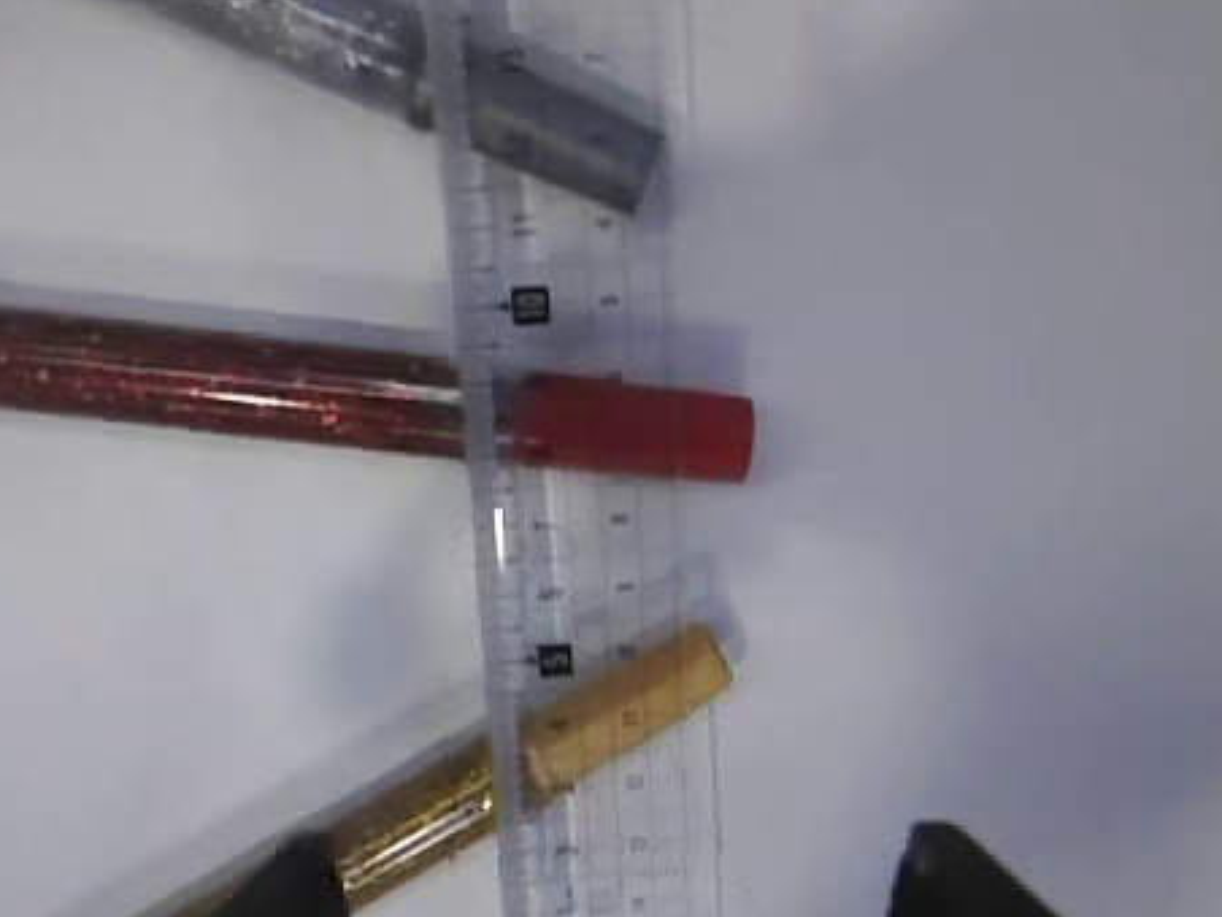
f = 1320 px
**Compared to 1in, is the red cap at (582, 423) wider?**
nope

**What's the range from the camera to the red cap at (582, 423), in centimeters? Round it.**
19

